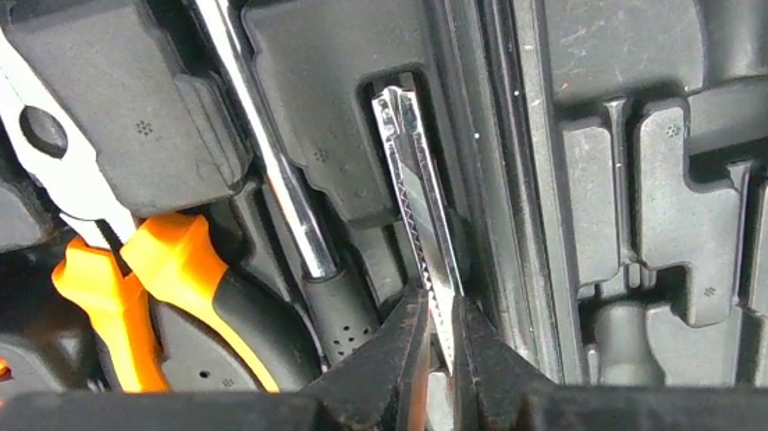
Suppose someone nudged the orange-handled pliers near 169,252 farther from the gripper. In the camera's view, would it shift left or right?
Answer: left
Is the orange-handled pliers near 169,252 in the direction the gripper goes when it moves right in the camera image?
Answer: no
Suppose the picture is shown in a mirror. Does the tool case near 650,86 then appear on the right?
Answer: no
